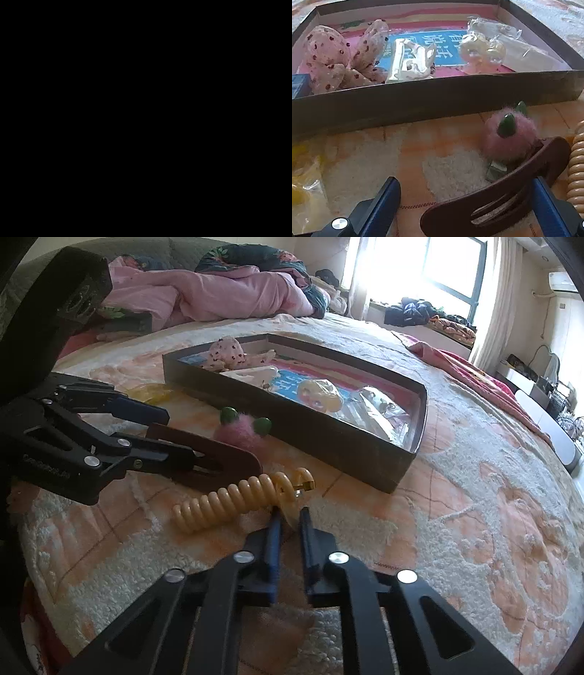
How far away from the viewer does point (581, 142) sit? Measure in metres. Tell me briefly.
0.125 meters.
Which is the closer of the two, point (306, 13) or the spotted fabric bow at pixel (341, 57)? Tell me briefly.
Looks like the spotted fabric bow at pixel (341, 57).
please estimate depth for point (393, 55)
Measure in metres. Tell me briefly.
About 0.173 meters from the camera.
